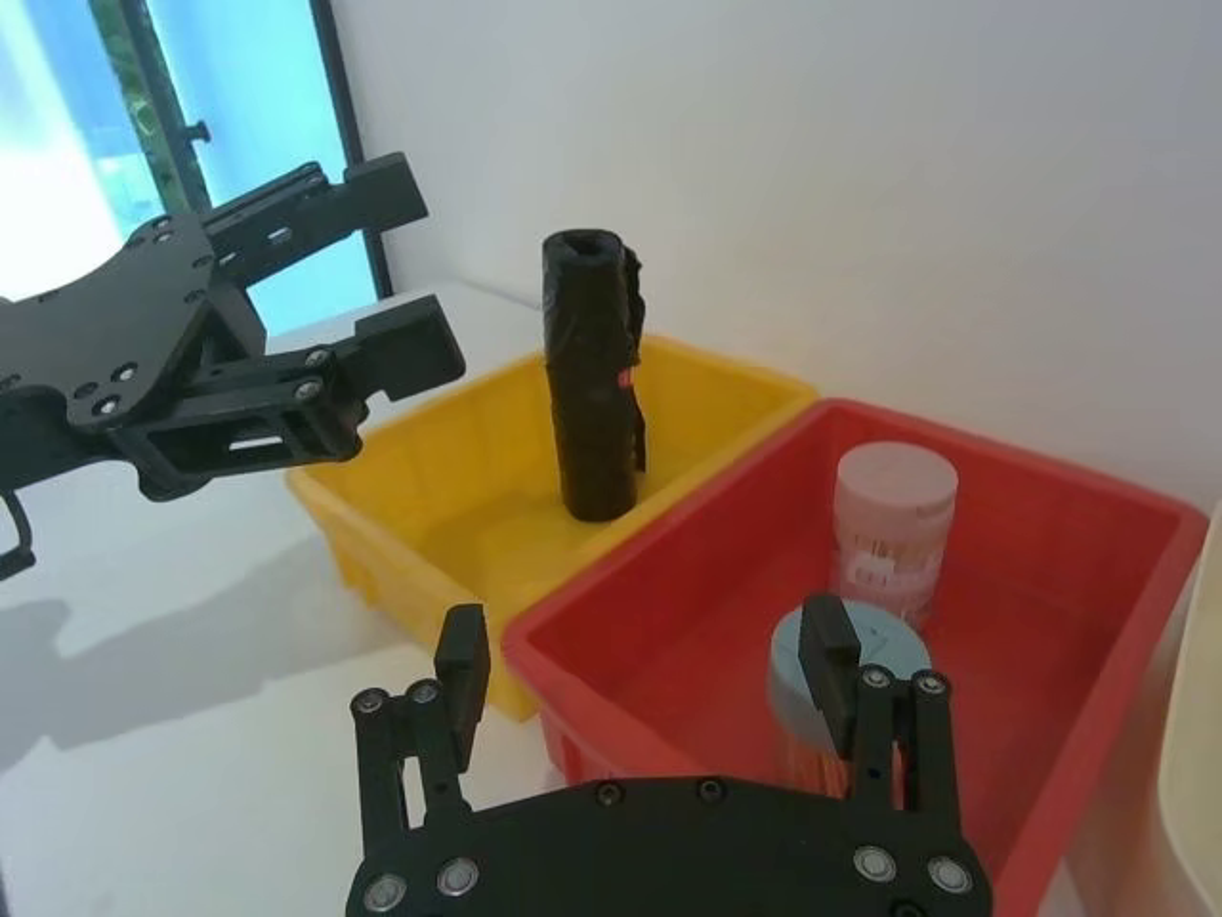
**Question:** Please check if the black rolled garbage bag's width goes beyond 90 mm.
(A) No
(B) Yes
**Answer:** A

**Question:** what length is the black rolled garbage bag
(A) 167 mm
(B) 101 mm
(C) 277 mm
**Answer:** A

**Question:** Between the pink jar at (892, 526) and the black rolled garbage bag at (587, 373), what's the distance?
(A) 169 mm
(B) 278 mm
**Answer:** A

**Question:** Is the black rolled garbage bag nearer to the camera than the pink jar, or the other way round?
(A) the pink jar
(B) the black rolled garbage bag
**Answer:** A

